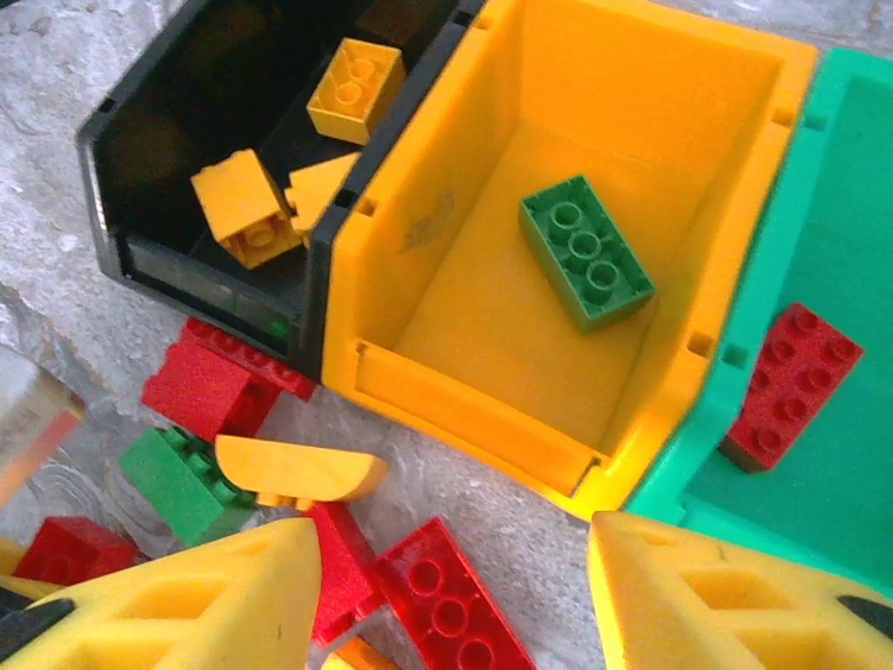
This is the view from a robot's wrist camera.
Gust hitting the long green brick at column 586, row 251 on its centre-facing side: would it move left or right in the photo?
right
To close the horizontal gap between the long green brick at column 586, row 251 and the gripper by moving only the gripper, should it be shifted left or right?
right
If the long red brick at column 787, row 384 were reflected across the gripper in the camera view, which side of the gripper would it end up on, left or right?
left
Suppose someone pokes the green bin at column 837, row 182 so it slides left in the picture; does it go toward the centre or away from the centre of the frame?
toward the centre
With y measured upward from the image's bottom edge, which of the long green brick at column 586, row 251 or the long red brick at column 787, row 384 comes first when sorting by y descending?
the long green brick
